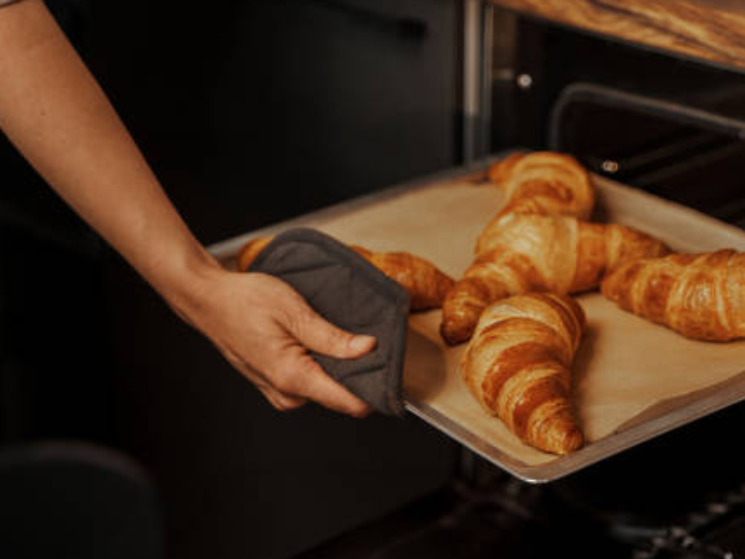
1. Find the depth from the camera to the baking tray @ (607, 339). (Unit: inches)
Depth: 49.7 in.
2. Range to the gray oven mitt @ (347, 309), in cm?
Roughly 119.9 cm.
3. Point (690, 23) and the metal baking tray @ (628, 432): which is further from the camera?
That would be point (690, 23).
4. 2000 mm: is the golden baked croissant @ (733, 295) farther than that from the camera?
no
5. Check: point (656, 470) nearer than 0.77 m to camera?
no
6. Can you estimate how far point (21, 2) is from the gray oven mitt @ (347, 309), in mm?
Roughly 306 mm in a straight line.
